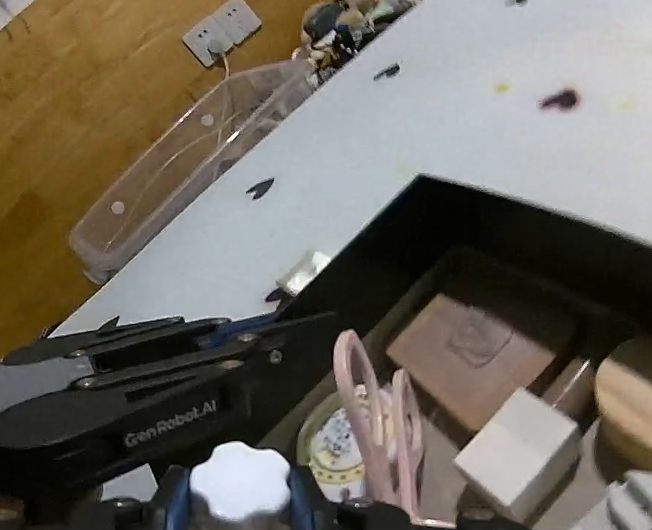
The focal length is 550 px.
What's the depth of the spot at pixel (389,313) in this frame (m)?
approximately 0.255 metres
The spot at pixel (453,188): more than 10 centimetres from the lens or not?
yep
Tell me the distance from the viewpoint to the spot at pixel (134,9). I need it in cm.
approximately 97.3 centimetres
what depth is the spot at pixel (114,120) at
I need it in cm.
approximately 100.9 centimetres
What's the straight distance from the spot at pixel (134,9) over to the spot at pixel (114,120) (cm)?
approximately 23.5 centimetres
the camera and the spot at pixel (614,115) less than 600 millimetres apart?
yep
